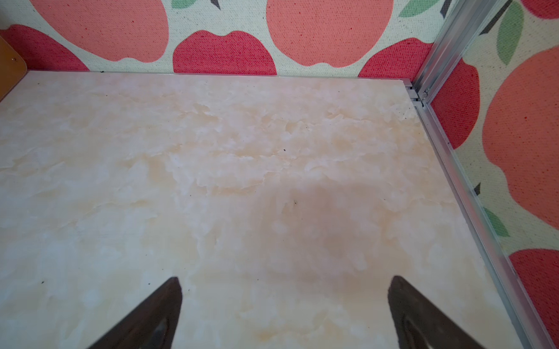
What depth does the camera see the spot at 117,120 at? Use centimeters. about 30.4 centimeters
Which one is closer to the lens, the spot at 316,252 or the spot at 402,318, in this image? the spot at 402,318
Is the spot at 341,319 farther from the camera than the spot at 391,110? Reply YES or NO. NO
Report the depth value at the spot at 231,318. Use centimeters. about 18.8 centimeters
